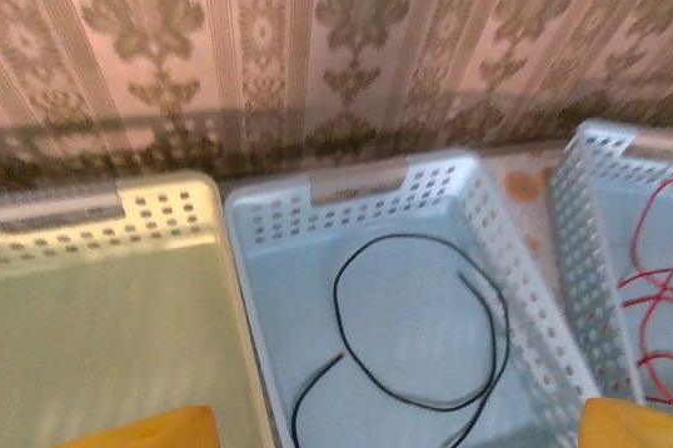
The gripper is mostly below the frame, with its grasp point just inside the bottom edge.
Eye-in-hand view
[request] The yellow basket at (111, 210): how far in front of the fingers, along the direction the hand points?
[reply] around 24.6cm
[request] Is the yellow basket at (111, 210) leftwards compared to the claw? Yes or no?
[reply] yes
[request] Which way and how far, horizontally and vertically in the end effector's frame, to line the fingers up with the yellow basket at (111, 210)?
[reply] 19.7cm to the left and 5.2cm down
